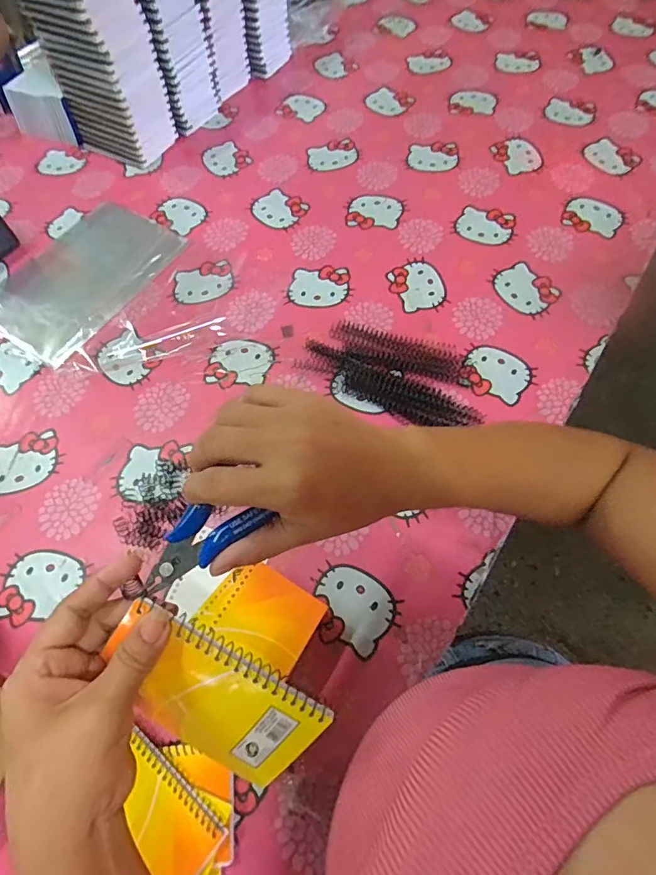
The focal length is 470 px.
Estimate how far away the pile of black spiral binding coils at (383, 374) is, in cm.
54.9
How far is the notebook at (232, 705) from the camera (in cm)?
27.3
